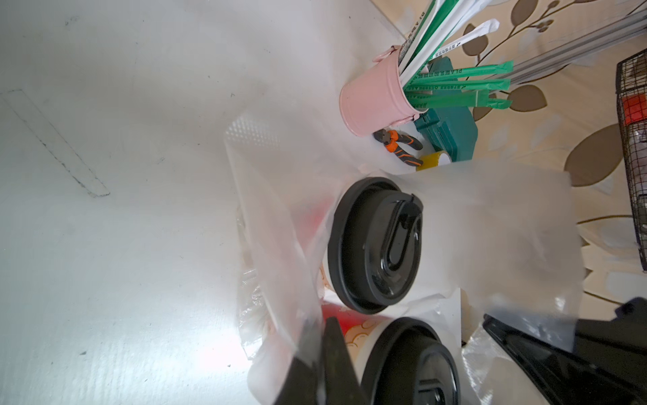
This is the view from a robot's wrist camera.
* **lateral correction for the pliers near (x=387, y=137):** right: 13 centimeters
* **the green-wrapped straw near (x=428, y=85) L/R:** right
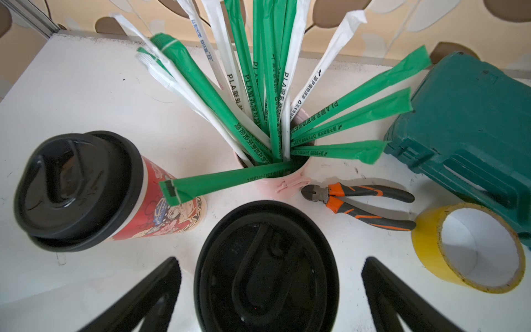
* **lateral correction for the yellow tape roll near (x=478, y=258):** right: 28 centimeters
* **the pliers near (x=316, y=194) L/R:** right
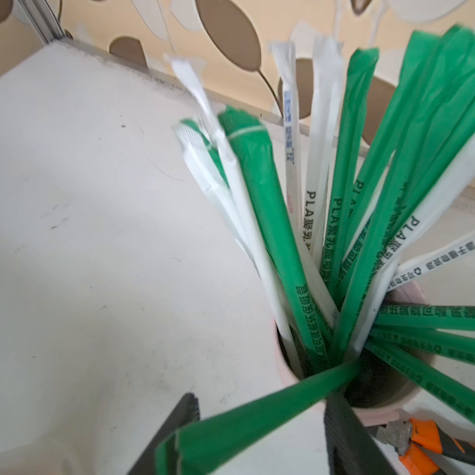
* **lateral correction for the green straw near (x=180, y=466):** left: 2 centimeters
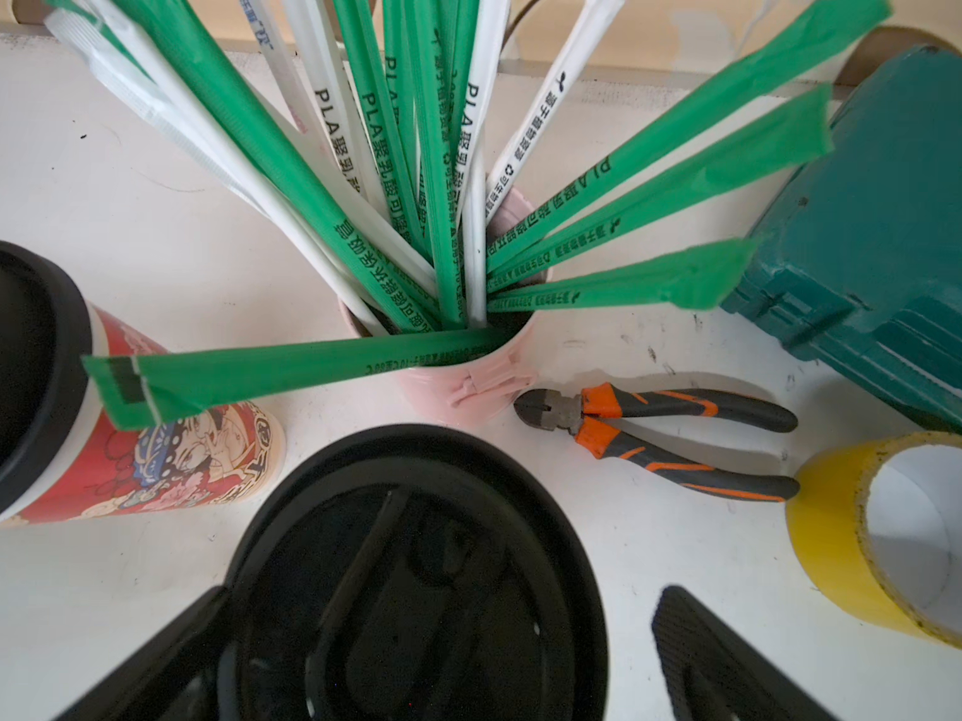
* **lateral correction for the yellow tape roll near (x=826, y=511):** right: 20 centimeters
